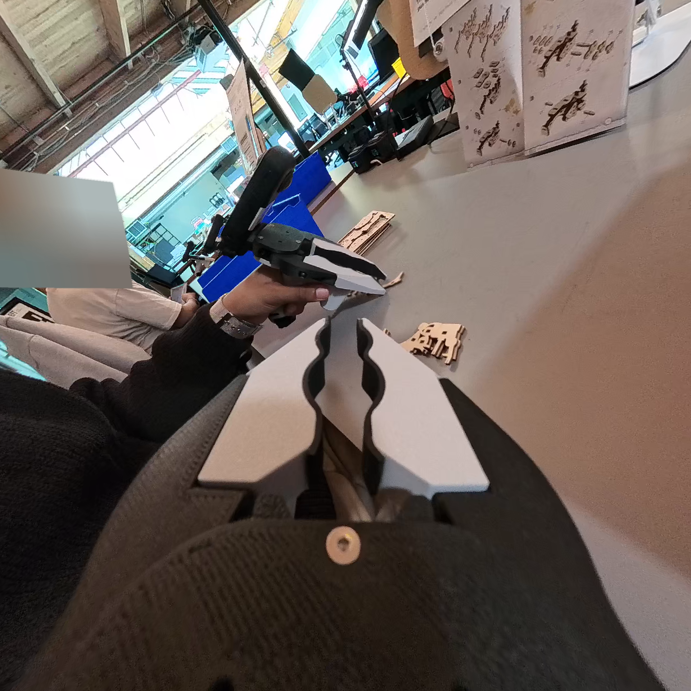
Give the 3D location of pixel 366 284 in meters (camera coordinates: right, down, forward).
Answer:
(0.024, -0.070, 0.330)

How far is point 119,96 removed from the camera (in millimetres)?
4429

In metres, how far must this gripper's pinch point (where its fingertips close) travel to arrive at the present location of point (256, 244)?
0.20

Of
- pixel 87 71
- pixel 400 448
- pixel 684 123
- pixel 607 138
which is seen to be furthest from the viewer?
pixel 87 71

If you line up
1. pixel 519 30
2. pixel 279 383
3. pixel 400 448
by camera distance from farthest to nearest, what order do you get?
1. pixel 519 30
2. pixel 279 383
3. pixel 400 448

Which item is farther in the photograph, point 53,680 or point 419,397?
point 419,397

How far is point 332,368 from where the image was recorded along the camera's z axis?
31.6 cm

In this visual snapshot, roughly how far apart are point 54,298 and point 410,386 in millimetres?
1392

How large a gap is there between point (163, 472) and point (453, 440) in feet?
0.23

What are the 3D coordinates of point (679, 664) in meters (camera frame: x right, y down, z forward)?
(0.107, 0.103, 0.093)

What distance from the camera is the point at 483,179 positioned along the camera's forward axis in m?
0.38

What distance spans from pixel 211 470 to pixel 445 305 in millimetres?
249

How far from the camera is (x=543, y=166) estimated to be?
316 millimetres

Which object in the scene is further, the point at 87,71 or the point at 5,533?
the point at 87,71

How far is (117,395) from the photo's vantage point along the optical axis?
383mm

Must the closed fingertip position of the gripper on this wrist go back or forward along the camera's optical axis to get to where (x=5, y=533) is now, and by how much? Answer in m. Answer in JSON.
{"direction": "forward", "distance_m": 0.019}

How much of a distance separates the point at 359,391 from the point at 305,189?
0.98m

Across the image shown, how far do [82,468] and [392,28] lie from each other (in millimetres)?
2490

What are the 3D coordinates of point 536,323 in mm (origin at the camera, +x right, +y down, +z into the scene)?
(133, -16, 203)

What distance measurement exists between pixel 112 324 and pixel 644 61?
4.608ft

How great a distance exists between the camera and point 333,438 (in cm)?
25.4

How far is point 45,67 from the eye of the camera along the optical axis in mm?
3708

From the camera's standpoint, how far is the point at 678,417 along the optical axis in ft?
0.43

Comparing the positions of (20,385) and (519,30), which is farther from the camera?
(519,30)

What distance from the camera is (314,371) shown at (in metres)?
0.10

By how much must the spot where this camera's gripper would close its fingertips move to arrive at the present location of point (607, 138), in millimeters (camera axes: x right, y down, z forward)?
(254, -186, 129)

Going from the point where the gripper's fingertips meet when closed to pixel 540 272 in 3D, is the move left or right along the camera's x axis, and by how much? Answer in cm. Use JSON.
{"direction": "right", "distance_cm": 15.3}
